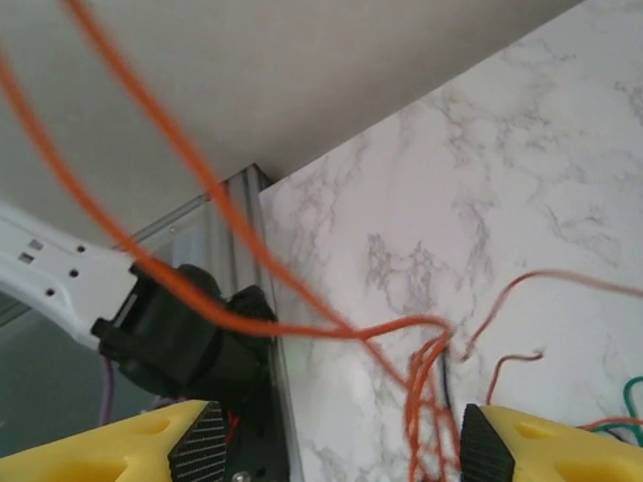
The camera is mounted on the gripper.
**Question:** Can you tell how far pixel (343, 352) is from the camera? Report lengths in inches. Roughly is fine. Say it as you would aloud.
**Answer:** Seventeen inches

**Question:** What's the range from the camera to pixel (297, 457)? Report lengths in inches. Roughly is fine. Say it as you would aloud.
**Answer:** Sixteen inches

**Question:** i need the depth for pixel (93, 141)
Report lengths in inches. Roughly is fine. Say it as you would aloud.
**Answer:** Twenty-four inches

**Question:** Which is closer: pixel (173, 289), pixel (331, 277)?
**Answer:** Pixel (173, 289)

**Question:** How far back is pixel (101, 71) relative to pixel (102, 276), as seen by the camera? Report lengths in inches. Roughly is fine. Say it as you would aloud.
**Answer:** Eight inches

